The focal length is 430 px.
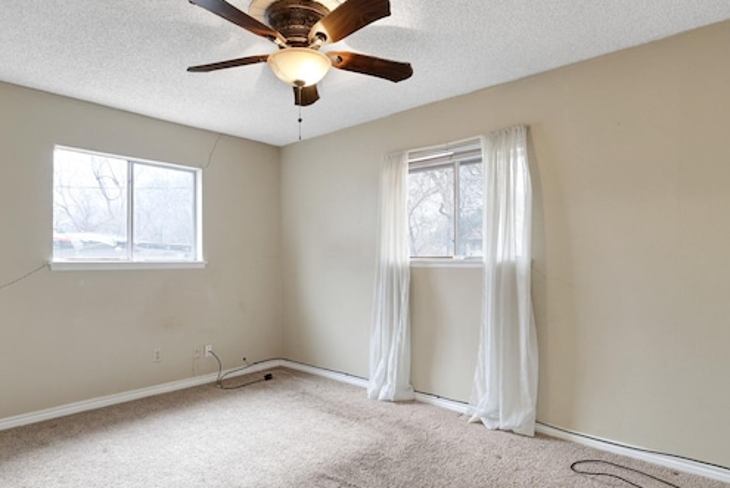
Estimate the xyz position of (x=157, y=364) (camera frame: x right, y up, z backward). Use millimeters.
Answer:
(-1838, -1068, -3725)

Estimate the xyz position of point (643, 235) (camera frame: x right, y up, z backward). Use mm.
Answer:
(1635, 51, -2613)

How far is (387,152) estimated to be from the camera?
3824mm

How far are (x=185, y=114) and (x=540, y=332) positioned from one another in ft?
10.8

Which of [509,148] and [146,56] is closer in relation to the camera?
[146,56]

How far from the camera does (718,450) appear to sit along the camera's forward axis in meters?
2.36

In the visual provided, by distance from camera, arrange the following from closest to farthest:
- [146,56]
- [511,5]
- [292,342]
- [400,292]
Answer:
[511,5], [146,56], [400,292], [292,342]

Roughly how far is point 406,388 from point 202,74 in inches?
112

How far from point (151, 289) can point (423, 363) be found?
8.01ft

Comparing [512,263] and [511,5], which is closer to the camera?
[511,5]

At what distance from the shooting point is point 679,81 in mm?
2512

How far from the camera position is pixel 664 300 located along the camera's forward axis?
8.34ft

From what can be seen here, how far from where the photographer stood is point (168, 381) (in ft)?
12.5

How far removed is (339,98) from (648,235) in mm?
2275

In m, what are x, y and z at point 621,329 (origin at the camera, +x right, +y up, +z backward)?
(1.55, -0.52, -2.67)

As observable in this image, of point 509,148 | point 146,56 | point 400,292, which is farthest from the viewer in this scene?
point 400,292

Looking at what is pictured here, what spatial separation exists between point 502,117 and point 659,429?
7.22 ft

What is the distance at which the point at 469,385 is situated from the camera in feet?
10.9

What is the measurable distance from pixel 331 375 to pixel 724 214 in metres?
3.29

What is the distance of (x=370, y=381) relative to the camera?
12.2 ft

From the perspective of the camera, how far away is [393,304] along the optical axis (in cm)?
367

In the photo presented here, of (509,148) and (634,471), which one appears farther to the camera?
(509,148)

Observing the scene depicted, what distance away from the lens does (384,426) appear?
304cm
